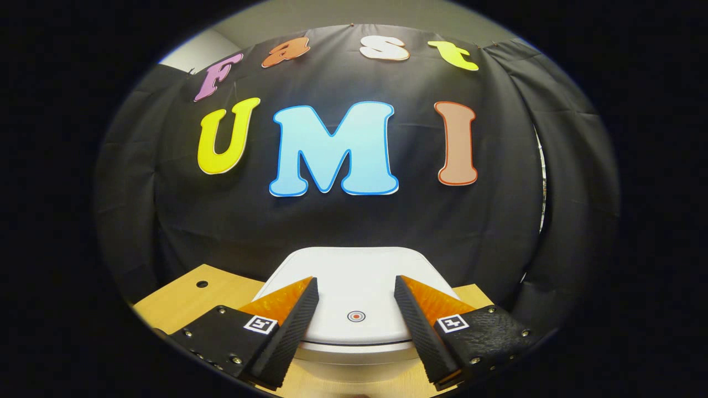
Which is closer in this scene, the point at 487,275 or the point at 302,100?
the point at 302,100

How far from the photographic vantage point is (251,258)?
0.514 m

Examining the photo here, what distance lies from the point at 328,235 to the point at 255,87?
663 mm

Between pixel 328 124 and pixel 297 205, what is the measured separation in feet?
0.887

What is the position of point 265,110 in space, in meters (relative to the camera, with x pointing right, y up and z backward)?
(-0.294, 0.346, -0.433)

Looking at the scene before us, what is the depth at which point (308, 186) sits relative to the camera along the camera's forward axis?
1.494ft

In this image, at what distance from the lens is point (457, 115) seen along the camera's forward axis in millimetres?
421

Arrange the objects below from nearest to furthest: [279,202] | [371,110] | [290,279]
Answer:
[290,279], [371,110], [279,202]

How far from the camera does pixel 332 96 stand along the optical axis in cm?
42.5

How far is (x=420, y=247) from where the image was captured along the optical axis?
0.508 m

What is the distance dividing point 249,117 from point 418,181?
0.586 m

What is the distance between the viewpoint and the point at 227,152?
442 millimetres

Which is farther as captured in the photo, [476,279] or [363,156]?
[476,279]

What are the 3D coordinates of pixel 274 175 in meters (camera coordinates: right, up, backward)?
(-0.236, 0.095, -0.458)

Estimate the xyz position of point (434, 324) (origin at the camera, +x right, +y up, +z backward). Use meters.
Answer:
(0.043, -0.074, -0.067)

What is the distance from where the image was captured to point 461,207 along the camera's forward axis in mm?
487

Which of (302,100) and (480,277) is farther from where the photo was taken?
(480,277)

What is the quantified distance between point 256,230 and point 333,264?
0.393 m

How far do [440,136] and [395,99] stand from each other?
184mm

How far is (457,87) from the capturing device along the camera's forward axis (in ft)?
1.323

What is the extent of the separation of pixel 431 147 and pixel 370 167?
193mm

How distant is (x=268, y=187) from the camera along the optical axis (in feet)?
1.524

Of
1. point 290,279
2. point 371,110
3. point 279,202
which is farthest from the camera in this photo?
point 279,202
